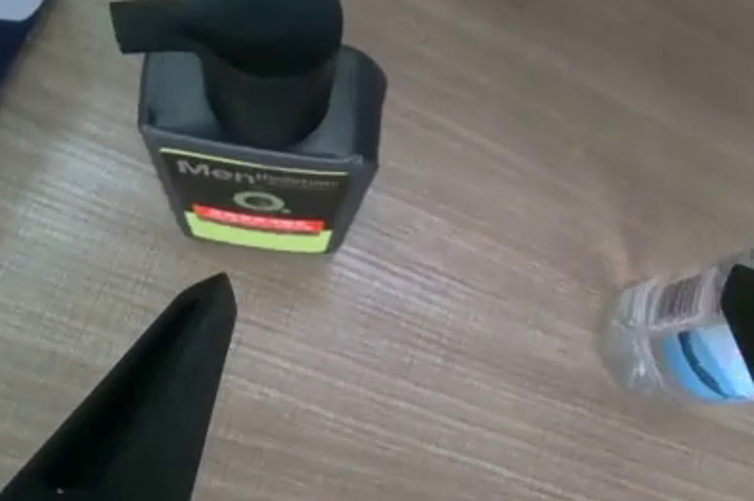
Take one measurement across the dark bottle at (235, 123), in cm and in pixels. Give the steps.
Physical size ≈ 6.6 cm
Opposite edges: (148, 146), (385, 85)
Apparent size = √((385 - 148)² + (146 - 85)²) = 245 px
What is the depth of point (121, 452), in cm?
7.9
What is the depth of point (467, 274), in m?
0.280
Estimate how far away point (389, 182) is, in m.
0.277
